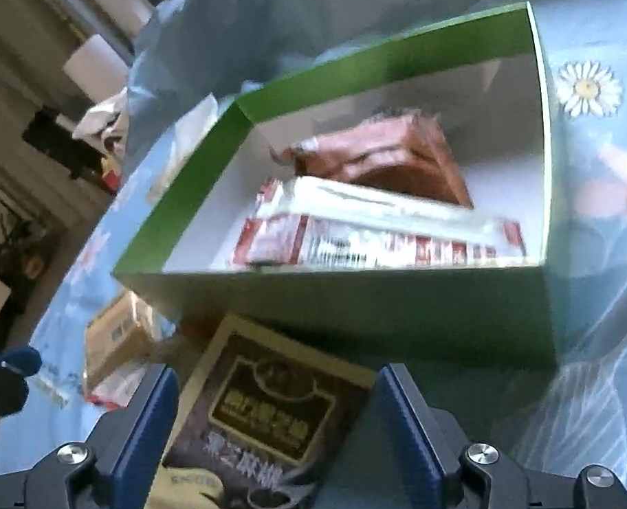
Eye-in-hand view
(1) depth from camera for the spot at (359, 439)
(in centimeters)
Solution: 17.6 centimeters
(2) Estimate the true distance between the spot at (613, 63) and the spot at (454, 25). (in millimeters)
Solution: 127 millimeters
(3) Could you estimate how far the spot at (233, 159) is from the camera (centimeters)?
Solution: 36.4 centimeters
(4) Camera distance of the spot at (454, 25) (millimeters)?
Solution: 238 millimeters
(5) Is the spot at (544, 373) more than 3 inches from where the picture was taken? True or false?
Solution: true
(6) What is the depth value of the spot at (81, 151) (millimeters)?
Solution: 1307 millimeters
